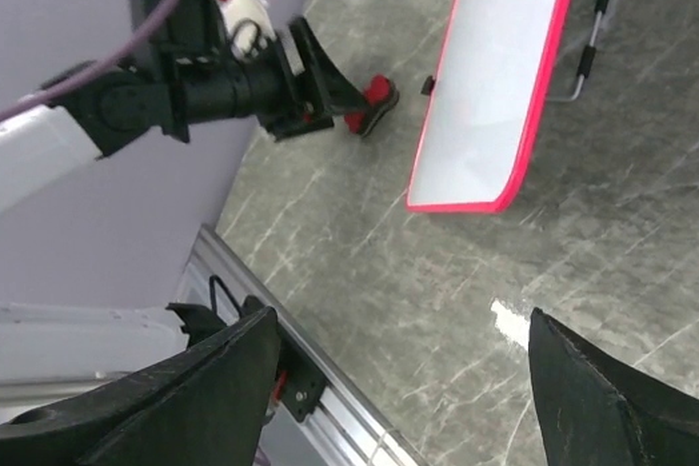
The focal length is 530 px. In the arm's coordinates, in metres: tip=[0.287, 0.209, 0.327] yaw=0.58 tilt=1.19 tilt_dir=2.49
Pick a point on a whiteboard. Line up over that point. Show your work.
Whiteboard: at (464, 112)
Where the gripper would land: (688, 344)
Gap right in the image ≈ -0.109 m
Gap up in the image ≈ 0.169 m
Image right, in the arm's axes = (cos(yaw), sin(yaw)) = (cos(0.58), sin(0.58)) = (0.836, 0.548)
Image up, in the arm's axes = (-sin(yaw), cos(yaw)) = (-0.548, 0.836)
Move = gap right * image right + gap up * image up = -0.109 * (0.836, 0.548) + 0.169 * (-0.548, 0.836) = (-0.184, 0.082) m
New position = tip + move = (0.287, 0.209) + (-0.184, 0.082) = (0.103, 0.291) m
Distance to move = sqrt((-0.184)^2 + 0.082^2) = 0.201 m
Lined up to begin with (within 0.02 m)? 0.201 >= 0.02, so no
